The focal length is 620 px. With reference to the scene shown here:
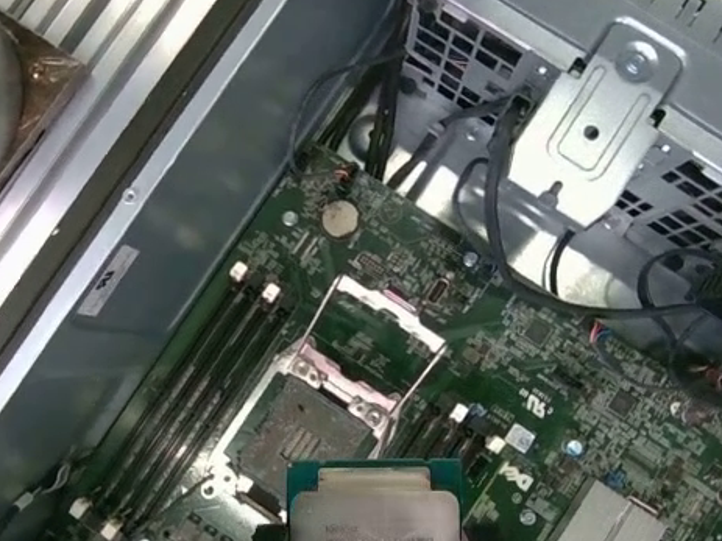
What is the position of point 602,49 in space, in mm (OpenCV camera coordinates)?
(102, -93, 270)

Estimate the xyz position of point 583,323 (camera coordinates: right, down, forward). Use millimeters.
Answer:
(120, 29, 336)

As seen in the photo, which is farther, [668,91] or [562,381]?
[562,381]

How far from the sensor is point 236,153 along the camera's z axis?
26.7 centimetres

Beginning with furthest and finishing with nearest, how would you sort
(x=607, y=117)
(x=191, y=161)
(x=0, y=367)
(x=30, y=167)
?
(x=30, y=167) → (x=607, y=117) → (x=191, y=161) → (x=0, y=367)

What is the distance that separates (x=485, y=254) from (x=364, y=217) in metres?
0.069

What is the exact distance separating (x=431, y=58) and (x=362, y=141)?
61mm

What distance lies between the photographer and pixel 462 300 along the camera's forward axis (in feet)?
1.089

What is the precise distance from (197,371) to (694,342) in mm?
266

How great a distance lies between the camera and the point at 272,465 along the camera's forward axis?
0.320 m

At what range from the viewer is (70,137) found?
371 millimetres

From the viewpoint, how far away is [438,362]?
0.332m

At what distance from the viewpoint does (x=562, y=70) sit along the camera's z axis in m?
0.271

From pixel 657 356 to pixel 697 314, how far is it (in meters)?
0.031

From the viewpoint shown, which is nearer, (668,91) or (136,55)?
(668,91)

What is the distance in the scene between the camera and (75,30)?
382 mm

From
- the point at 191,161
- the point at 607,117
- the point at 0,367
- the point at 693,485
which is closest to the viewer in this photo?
the point at 0,367

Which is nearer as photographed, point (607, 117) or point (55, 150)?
point (607, 117)

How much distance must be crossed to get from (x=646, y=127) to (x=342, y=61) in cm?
15.3

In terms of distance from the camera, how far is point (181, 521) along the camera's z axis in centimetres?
31.7

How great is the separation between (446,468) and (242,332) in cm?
18.7

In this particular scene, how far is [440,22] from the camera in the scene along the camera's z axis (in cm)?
29.5

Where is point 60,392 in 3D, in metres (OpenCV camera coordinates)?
(-0.123, 0.050, 0.245)
